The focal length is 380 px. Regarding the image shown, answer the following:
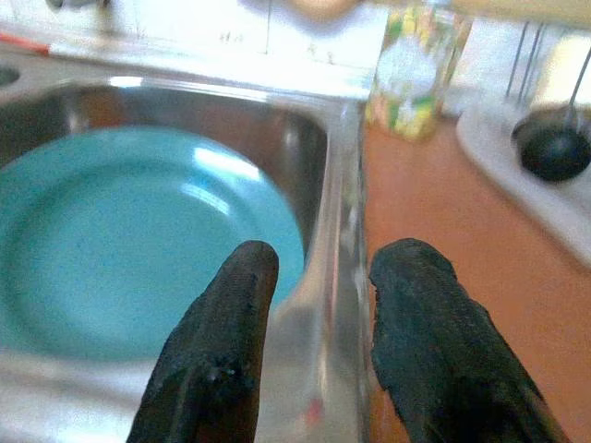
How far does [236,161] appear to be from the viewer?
13.69 inches

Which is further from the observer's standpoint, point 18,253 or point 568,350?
point 18,253

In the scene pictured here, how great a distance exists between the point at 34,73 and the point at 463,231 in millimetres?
540

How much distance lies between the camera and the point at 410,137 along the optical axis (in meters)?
0.41

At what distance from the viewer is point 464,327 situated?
2.57 inches

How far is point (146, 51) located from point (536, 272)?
21.31 inches

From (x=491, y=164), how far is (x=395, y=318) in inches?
11.75

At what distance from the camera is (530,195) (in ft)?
0.93

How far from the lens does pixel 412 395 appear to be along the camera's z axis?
0.07 meters

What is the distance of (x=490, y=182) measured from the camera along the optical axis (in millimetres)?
343

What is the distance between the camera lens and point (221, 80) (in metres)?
0.50

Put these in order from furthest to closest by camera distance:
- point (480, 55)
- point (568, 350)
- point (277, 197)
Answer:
point (480, 55) > point (277, 197) > point (568, 350)

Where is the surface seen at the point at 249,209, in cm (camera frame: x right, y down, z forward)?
(-3.9, -0.7, 32.8)

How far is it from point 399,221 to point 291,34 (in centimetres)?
33.9

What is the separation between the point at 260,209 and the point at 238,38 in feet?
1.00

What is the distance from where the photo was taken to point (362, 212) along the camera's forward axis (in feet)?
0.92

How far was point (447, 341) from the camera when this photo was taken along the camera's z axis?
0.209 feet

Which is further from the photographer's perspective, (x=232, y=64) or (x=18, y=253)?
(x=232, y=64)

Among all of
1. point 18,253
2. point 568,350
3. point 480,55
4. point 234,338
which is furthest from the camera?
point 480,55

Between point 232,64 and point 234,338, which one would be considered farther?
point 232,64

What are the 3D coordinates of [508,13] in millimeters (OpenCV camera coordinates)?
(258, -246, 446)

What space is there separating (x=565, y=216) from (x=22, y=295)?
378 mm

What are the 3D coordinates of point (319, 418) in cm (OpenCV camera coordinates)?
(1.0, 7.6, 13.9)
